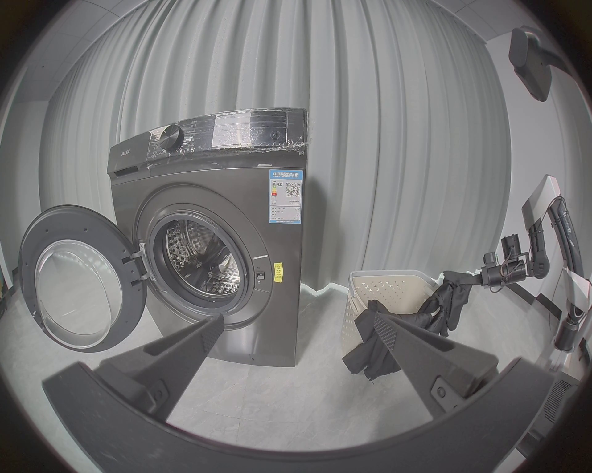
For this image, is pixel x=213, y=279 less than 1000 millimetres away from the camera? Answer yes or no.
yes
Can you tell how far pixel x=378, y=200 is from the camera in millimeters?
910 millimetres
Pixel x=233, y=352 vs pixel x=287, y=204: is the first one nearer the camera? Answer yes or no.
no
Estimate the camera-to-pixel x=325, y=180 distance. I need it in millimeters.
832 millimetres
